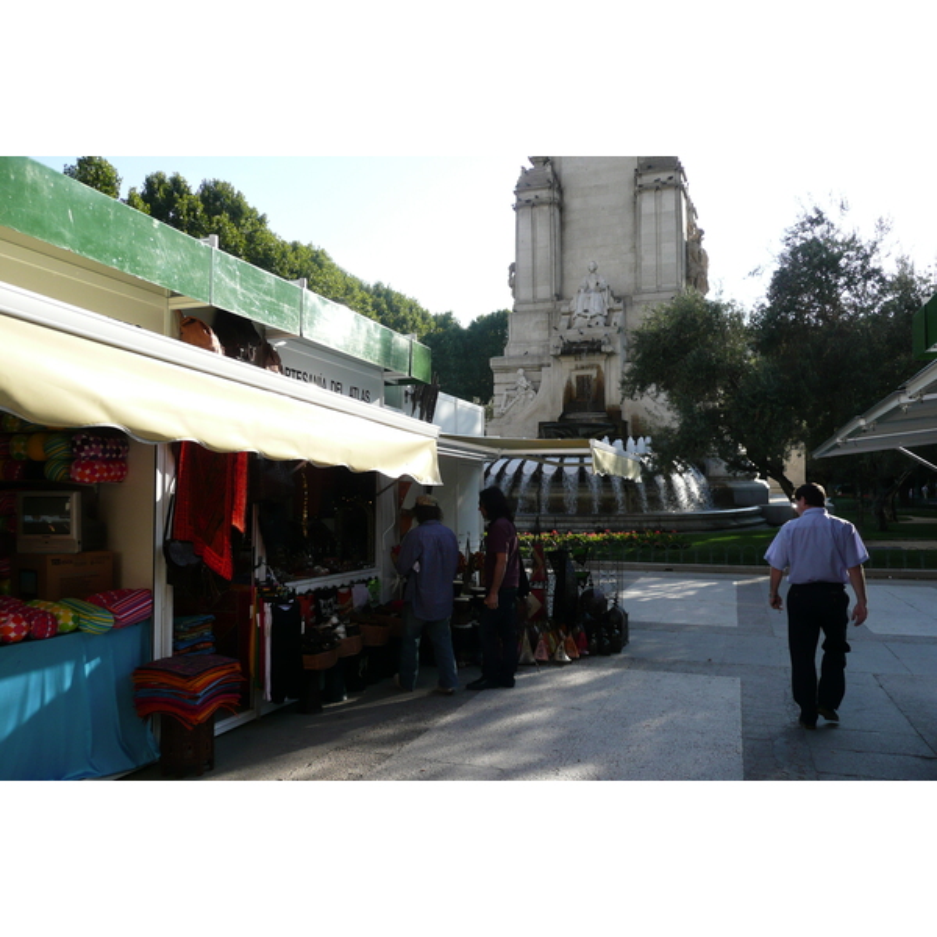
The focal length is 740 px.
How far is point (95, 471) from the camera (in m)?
4.824
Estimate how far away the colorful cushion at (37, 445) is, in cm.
477.3
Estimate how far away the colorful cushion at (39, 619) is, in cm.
432.8
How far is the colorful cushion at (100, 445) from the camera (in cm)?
481.8
